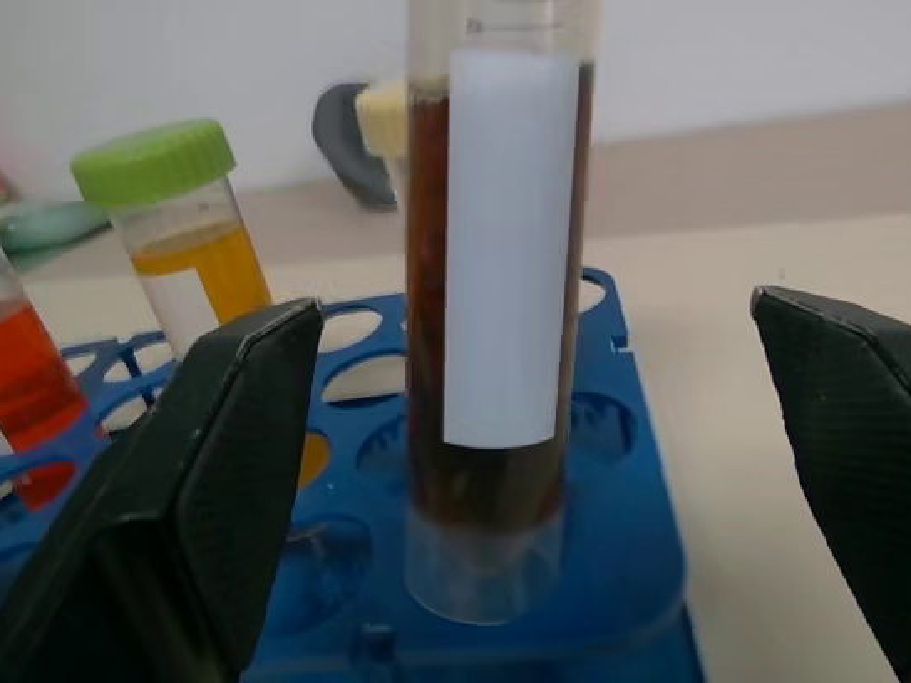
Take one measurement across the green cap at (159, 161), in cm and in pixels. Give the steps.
Physical size ≈ 3.4 cm
Opposite edges: (80, 187), (226, 141)
Size in the image = √((226 - 80)² + (187 - 141)²) = 153 px
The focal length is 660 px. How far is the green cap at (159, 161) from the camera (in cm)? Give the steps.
Distance = focal length · physical size / size in the image = 660 · 3.4 / 153 = 14.7 cm
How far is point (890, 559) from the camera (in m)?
0.068
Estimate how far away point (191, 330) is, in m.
0.165
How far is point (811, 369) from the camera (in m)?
0.083
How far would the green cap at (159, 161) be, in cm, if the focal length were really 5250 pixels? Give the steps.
Distance = focal length · physical size / size in the image = 5250 · 3.4 / 153 = 116.7 cm
